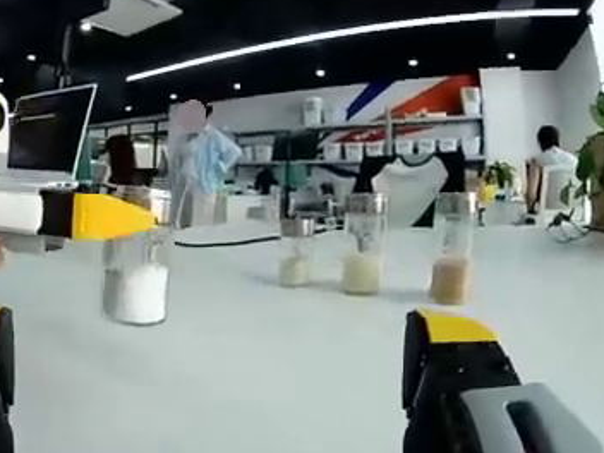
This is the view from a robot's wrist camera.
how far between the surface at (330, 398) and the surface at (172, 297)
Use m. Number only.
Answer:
0.245
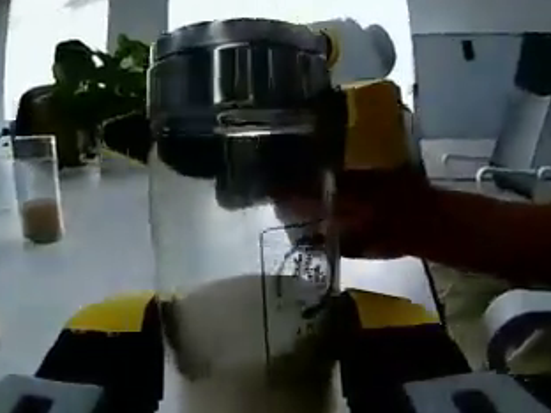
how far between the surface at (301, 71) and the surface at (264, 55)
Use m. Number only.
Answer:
0.010
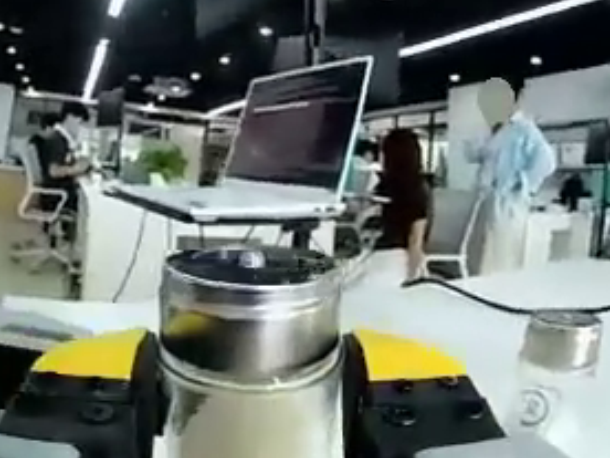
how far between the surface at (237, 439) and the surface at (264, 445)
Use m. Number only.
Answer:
0.006
